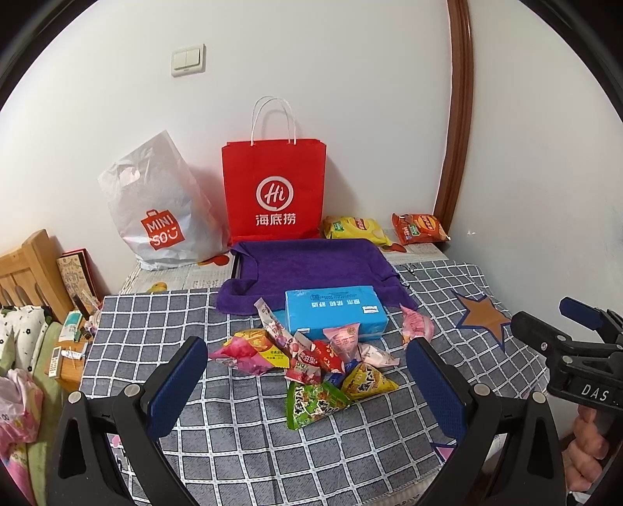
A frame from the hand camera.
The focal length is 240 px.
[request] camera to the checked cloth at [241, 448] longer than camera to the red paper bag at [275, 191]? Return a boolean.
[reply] False
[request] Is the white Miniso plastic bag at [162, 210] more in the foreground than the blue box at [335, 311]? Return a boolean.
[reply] False
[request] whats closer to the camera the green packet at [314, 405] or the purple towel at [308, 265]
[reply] The green packet is nearer the lens.
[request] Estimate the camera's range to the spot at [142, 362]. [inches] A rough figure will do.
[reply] 12 inches, roughly.
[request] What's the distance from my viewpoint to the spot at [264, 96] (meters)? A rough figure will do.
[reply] Depth: 0.46 meters.
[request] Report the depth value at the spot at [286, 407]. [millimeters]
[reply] Maybe 273 millimeters.
